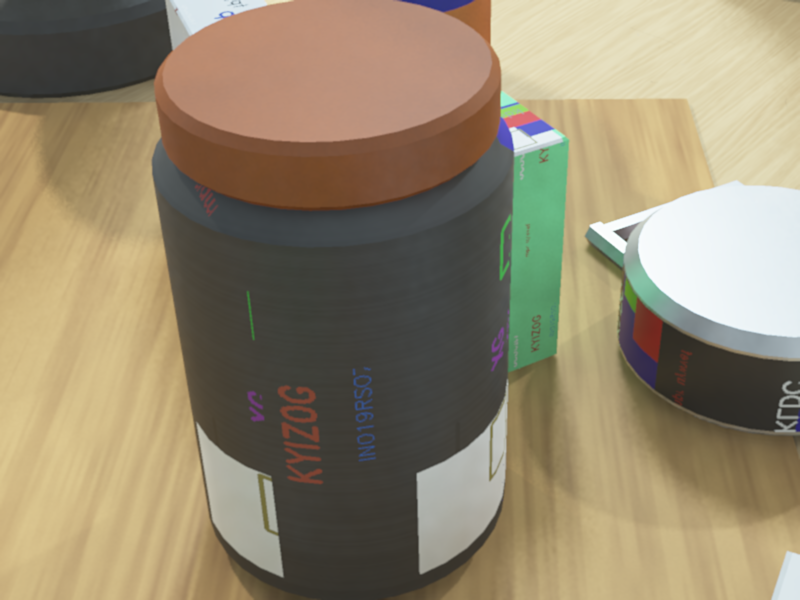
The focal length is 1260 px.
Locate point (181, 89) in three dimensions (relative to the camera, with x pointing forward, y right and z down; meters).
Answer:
(0.251, -0.044, -0.042)

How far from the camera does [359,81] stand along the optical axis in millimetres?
252

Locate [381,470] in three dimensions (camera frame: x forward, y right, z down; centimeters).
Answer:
(27.6, -0.4, 3.7)

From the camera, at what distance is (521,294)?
1.185ft

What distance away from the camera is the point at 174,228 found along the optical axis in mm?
257

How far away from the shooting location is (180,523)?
0.331 metres

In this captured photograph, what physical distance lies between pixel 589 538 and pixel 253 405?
10.3 centimetres

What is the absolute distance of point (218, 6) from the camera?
41.8cm

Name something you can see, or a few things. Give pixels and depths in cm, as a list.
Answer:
- jar [341, 287]: 24.6 cm

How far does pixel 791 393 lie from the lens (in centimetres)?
33.7

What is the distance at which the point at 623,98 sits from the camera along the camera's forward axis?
52.3 cm

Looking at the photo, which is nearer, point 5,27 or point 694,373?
point 694,373

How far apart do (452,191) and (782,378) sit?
0.434 feet

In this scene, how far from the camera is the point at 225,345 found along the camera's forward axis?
26.4cm

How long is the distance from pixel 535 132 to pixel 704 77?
0.222 m

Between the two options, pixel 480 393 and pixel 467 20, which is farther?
pixel 467 20

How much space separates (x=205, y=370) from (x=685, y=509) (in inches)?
5.33

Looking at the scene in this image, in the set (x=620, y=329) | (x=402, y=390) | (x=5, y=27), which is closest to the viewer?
(x=402, y=390)
